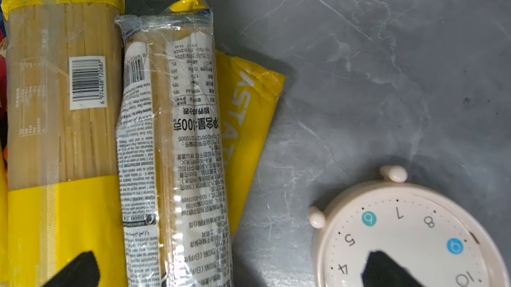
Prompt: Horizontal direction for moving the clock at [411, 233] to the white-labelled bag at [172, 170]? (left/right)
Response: left

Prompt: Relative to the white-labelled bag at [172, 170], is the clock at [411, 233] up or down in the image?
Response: down

